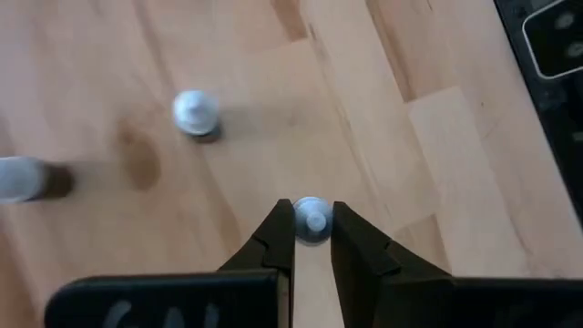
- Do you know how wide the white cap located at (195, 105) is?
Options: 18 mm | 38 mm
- 18 mm
